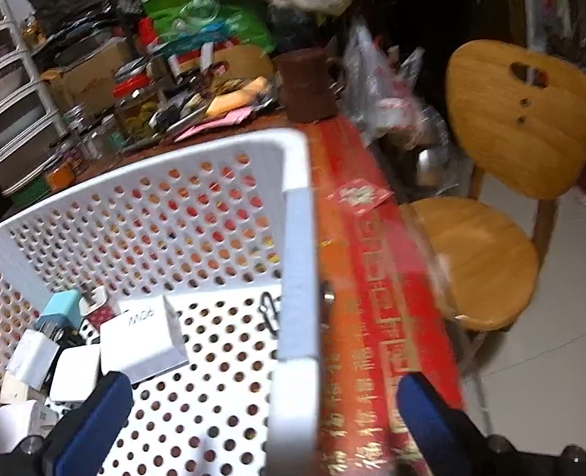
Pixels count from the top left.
Could you estimate how far the teal charger at (60, 312) is from the camera, in millimeters? 234
Estimate the distance between the camera and the wooden chair at (517, 130). Report lengths in millimeters. 633
Please estimate how far the adapter at (142, 341) lies from the wooden chair at (517, 130). Report lengths in millimeters. 866
